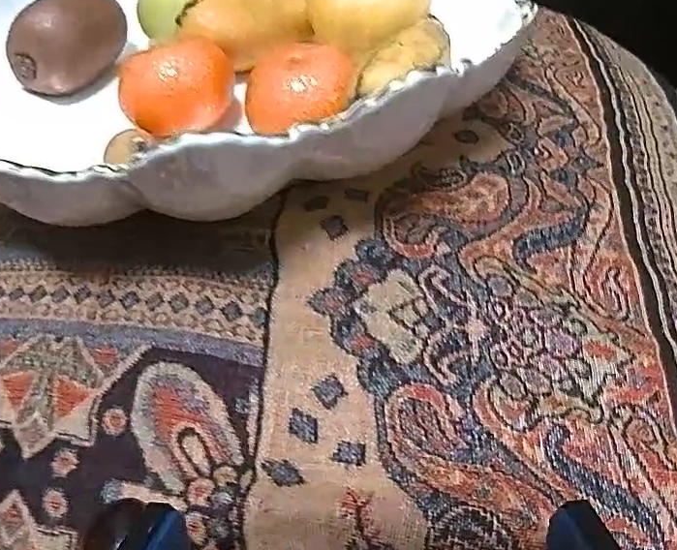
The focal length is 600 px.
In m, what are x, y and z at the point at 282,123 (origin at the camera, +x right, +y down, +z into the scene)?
(-0.021, -0.056, 0.213)

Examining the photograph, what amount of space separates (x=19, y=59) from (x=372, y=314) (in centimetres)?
21.1

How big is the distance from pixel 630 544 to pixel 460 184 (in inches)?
5.72

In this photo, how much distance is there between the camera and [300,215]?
0.711ft

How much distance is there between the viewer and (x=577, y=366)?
17.3 cm

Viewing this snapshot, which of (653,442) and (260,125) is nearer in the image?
(653,442)

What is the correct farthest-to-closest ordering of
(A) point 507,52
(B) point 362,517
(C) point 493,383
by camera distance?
(A) point 507,52
(C) point 493,383
(B) point 362,517

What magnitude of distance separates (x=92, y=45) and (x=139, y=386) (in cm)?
17.7

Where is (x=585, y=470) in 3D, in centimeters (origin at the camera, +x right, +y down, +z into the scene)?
(7.0, 5.4, 15.2)

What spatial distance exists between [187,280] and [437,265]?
86mm

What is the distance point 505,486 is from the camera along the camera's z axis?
148mm

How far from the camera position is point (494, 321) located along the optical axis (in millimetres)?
185

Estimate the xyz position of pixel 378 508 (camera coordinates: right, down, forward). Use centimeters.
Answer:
(1.0, 6.0, 14.6)

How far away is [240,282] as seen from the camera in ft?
0.665

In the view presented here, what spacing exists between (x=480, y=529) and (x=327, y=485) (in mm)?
42

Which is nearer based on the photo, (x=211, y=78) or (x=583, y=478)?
(x=583, y=478)

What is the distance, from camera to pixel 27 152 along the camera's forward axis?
23.9 cm

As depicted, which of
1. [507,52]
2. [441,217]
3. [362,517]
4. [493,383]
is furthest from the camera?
[441,217]

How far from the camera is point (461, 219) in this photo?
216 mm

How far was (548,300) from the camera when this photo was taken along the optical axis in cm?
18.9

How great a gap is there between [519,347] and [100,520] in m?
0.136

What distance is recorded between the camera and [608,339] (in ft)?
0.578
